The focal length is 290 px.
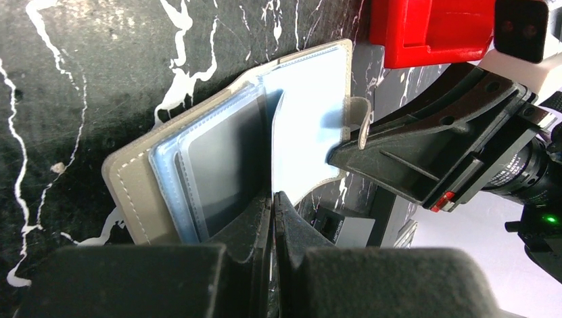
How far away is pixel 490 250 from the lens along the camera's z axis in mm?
690

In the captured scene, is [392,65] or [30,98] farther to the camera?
[392,65]

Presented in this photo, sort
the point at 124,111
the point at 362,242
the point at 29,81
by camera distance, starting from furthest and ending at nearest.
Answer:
the point at 362,242 → the point at 124,111 → the point at 29,81

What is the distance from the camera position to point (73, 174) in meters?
0.091

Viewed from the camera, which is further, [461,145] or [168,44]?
[461,145]

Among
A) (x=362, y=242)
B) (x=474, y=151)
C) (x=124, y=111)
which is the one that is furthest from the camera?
(x=362, y=242)

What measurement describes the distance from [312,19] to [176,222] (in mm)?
133

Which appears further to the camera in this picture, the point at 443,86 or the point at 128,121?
the point at 443,86

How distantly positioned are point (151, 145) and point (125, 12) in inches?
1.66

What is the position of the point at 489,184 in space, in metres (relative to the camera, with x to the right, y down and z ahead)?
(0.160, 0.019, 0.223)

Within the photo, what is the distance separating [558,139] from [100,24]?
291 millimetres

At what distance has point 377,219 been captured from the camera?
0.384 metres

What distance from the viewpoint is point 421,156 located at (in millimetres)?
210

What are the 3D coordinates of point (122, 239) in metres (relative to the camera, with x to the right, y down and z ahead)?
(-0.061, 0.031, 0.111)

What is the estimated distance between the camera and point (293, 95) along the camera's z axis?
0.527ft

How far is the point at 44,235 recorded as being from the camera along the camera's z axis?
8.9cm

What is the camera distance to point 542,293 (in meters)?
0.645

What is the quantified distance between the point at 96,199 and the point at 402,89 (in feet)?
1.097

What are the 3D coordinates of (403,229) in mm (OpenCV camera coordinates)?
(278, 161, 664)

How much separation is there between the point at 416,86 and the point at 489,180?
0.686ft

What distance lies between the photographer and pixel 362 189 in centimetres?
33.1

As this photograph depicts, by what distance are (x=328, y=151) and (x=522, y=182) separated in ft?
0.509

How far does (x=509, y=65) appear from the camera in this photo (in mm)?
200
